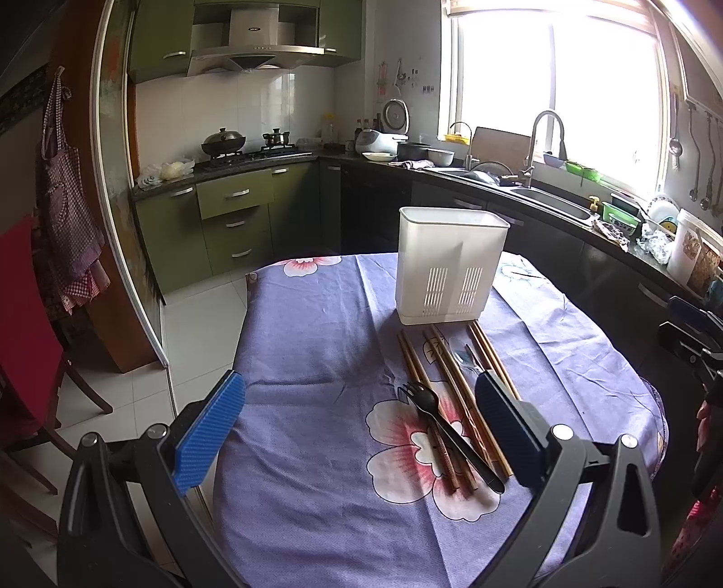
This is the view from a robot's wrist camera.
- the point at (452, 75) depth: 53.2 in.
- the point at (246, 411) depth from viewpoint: 10.7 in.
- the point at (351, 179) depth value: 61.6 in.
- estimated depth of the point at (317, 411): 11.0 in.
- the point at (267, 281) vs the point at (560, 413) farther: The point at (267, 281).
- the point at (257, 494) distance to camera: 7.7 in.
